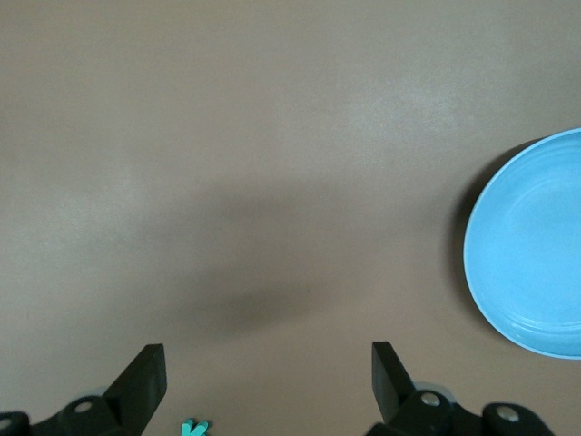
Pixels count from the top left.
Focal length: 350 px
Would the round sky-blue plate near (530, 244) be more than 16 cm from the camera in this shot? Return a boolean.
true

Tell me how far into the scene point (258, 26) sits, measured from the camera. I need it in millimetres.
304 mm

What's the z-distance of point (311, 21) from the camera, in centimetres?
30.0 cm

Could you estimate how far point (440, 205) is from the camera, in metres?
0.316 m

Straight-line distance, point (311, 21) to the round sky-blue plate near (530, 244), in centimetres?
27.5 cm

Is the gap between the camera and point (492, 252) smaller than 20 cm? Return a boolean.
false

